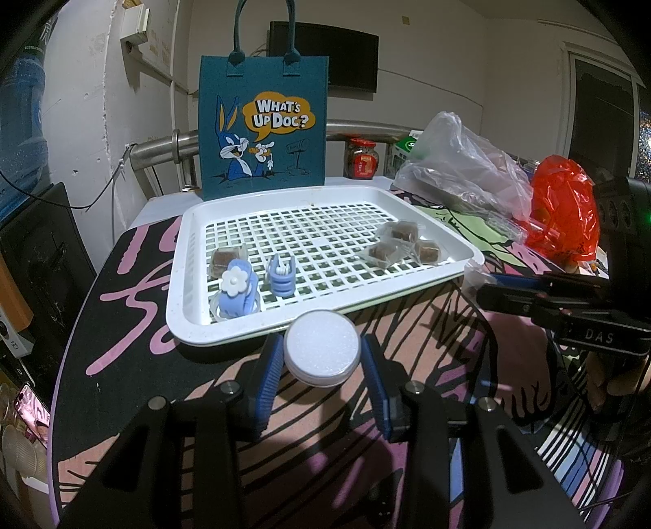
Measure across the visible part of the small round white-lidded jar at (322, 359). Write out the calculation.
Real size ≈ 4.0 cm
Edges: (322, 309), (322, 388)
Size in pixels = 388 - 309 = 79 px
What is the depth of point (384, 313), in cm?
21.8
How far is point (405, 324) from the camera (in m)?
0.207
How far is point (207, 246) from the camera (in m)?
0.273
